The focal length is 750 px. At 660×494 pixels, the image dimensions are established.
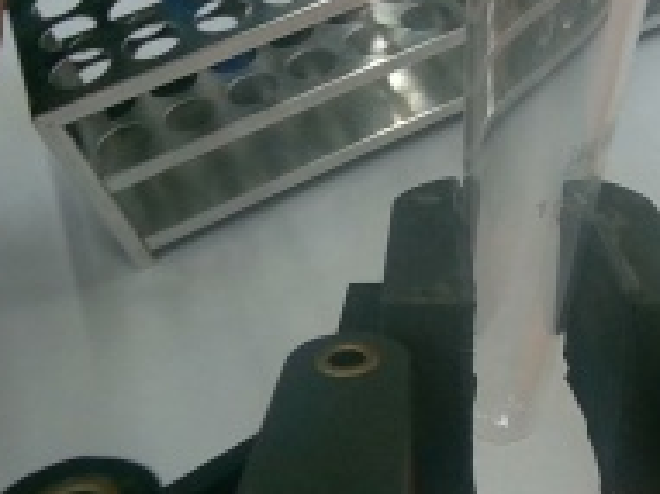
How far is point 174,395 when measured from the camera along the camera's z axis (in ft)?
0.814

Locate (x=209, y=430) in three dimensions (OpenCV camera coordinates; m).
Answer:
(-0.035, 0.055, 0.235)

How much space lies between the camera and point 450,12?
0.904ft

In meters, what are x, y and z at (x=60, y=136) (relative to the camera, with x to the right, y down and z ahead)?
(-0.079, -0.033, 0.242)

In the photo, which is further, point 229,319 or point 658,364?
point 229,319

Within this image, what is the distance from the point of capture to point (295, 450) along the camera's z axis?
63mm

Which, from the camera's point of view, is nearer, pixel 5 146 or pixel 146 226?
pixel 146 226

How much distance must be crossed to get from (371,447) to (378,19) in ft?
0.788

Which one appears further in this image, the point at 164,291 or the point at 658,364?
the point at 164,291

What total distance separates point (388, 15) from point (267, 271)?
10.4 cm

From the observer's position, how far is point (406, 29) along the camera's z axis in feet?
0.899

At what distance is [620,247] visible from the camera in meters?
0.079

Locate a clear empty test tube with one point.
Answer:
(561, 46)

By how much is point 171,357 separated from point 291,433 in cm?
20.0

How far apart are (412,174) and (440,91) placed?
0.035 metres

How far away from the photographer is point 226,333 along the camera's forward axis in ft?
0.849

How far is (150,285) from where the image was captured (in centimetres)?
28.3

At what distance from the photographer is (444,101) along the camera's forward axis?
29.0 centimetres
